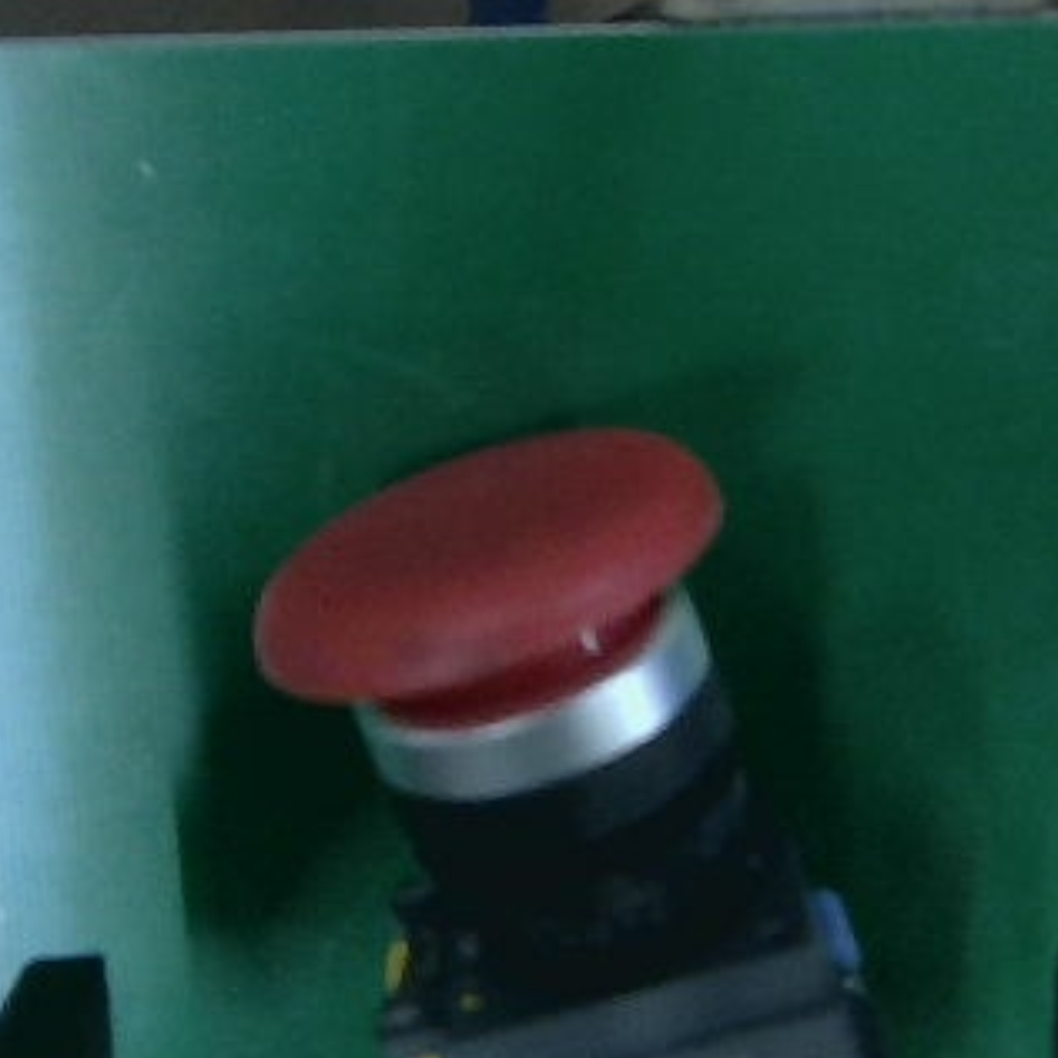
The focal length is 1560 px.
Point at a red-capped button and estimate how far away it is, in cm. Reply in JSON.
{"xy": [470, 594], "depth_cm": 12.6}
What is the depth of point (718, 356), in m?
0.142
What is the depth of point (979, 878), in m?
0.152
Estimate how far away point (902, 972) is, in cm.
15.4
